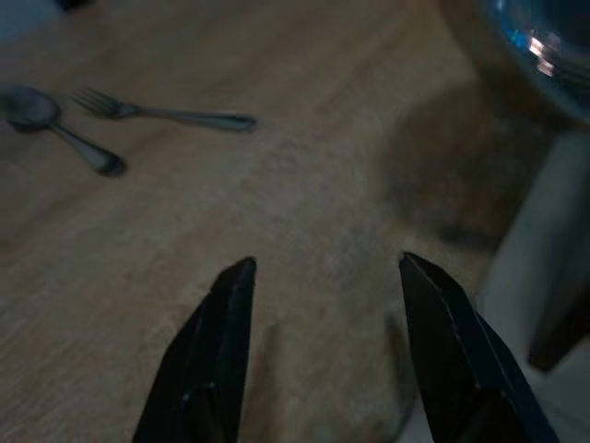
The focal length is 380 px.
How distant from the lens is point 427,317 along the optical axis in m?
0.088

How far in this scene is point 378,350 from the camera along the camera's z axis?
5.64 inches

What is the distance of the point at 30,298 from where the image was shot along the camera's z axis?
20.0 cm

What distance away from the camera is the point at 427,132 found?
0.220 m

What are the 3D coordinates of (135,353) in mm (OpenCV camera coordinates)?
(-71, 59, 163)

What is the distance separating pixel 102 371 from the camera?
0.162 meters

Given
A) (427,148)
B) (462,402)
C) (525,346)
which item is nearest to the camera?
(462,402)

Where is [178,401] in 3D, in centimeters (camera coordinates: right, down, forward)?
(-2.0, 3.0, 6.2)

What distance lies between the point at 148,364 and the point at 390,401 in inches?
3.92

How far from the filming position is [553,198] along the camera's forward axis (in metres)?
0.173

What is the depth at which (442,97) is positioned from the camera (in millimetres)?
238

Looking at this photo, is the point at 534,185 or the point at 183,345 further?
the point at 534,185

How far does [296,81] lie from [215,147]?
87 mm

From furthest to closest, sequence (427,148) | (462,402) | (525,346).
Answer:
1. (427,148)
2. (525,346)
3. (462,402)

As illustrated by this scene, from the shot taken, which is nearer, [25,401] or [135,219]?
[25,401]

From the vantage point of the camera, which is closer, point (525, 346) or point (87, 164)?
point (525, 346)

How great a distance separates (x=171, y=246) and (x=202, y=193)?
4.0cm

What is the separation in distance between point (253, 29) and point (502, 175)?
30.1 centimetres

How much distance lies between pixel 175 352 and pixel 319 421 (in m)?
0.080

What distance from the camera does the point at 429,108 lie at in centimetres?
23.4

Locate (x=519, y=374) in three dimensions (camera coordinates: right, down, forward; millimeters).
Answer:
(40, 28, 67)

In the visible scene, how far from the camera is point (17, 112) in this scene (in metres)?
0.325
